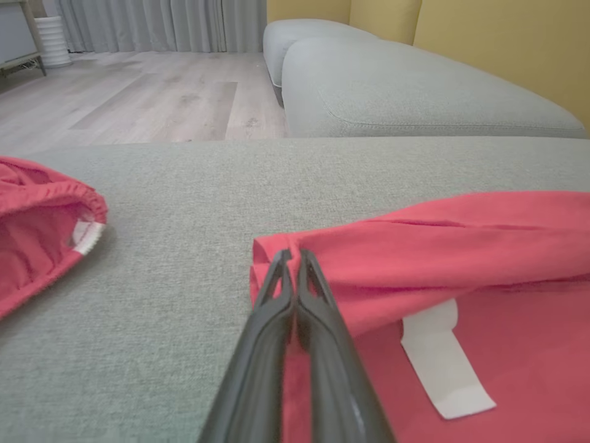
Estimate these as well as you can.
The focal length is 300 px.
Is the surface at x=109, y=195 further back in the scene than the surface at x=179, y=379? (Y/N) -> Y
Give me the depth of the surface at x=161, y=55. (in centimetres) Just the number. -> 297.8
Camera-to-surface at x=305, y=31 range (centimetres)? Just the number. -> 158.0
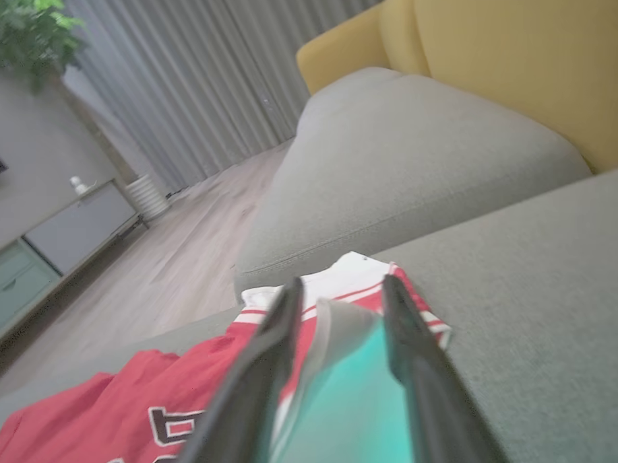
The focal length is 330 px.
Is the surface at x=615, y=223 further back in the scene than the surface at x=601, y=184? (Y/N) -> N
Give me the depth of the surface at x=321, y=184. (in centimetres) Just the number. -> 59.7
Camera-to-surface at x=108, y=274 range (centimetres)? Just the number. -> 232.0
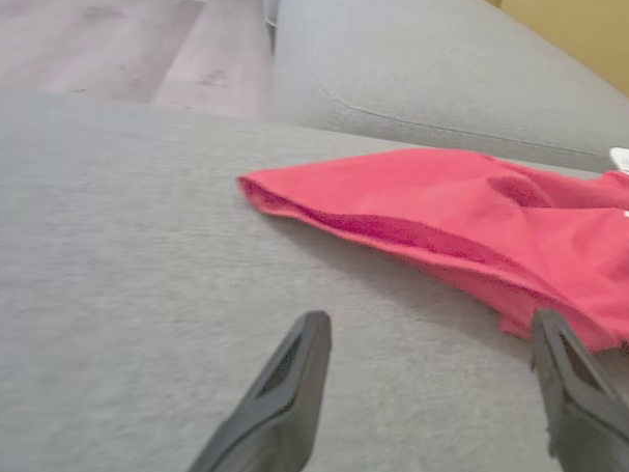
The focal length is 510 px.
Is the surface at x=225, y=266 further back in the scene than the surface at x=104, y=30? (Y/N) -> N
Give me the depth of the surface at x=527, y=58. (in centimetres) Just the number. -> 73.2
Camera-to-surface at x=478, y=406 range (centimetres)? Just the number. -> 15.8
